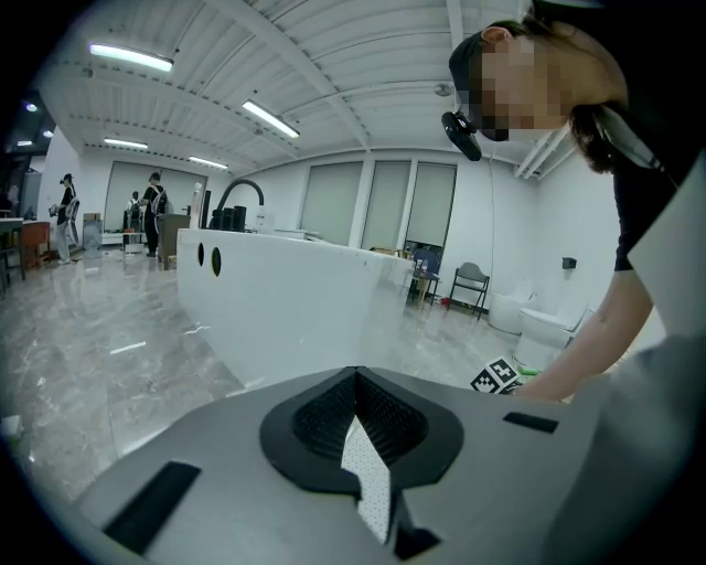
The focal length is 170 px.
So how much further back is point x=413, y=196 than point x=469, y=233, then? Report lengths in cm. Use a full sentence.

The depth of point x=413, y=196 minus the depth of point x=469, y=233 comes out to 45cm.

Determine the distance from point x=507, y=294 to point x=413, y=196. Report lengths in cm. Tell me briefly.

The Euclidean distance from point x=507, y=294 to point x=413, y=196 measures 260cm.

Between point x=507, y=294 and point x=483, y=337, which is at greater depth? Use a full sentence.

Of point x=507, y=294 and point x=483, y=337, the more remote from the camera is point x=507, y=294.

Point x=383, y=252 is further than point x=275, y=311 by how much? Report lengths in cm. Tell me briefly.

The extra depth of point x=383, y=252 over point x=275, y=311 is 144cm.

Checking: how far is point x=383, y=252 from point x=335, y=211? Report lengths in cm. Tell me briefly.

The real-world distance between point x=383, y=252 and point x=335, y=211 is approximately 248cm.

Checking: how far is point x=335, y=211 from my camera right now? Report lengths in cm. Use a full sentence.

From where the picture was taken, point x=335, y=211 is about 373cm away.

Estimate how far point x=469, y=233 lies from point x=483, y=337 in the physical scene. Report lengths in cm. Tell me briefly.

The distance separating point x=483, y=337 and point x=469, y=233 is roughly 199cm.

